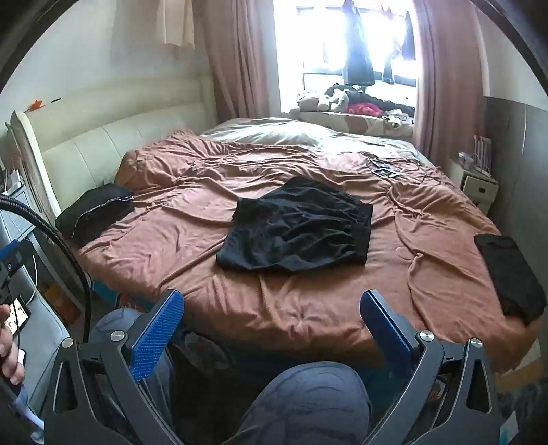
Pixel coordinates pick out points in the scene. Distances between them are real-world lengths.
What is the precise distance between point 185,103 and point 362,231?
1.74 m

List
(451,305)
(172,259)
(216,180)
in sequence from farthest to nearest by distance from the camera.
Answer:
(216,180)
(172,259)
(451,305)

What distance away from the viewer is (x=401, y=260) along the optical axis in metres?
0.38

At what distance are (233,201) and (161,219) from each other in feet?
0.74

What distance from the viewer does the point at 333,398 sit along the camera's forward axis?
15.1 centimetres

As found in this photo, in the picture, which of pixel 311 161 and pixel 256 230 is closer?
pixel 256 230

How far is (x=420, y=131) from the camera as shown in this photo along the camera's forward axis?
134.7 centimetres

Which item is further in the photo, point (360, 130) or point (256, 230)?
point (360, 130)

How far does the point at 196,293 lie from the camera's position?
34.6 cm

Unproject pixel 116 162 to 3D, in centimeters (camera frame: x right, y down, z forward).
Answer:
(-89.3, -40.4, 94.7)

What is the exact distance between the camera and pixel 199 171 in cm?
86.1

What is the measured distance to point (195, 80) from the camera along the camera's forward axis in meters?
1.47

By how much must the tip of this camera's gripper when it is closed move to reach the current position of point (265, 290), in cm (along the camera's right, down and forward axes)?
(-1.4, 5.6, 21.3)

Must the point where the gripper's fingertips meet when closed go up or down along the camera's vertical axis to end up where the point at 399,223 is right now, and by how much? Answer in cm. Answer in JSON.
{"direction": "up", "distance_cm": 6.4}

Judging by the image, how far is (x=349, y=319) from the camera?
28.9 centimetres

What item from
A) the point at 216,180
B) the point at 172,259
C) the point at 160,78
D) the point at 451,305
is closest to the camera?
the point at 451,305

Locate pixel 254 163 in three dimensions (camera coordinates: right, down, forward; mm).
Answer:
(-80, -300, 887)

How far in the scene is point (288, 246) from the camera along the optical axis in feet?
1.37

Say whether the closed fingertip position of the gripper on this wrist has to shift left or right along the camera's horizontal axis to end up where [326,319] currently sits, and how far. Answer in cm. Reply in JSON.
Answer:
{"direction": "right", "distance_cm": 7.8}

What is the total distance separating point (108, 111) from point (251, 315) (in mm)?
1364

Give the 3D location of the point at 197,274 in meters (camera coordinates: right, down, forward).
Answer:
(-0.142, 0.077, 0.386)

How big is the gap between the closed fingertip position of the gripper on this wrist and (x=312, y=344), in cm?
19.6

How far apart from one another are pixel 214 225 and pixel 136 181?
1.763ft

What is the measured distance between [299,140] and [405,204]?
27.34 inches

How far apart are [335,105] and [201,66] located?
128.6cm

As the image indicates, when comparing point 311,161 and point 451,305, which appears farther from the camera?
point 311,161

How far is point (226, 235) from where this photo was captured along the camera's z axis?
0.49m
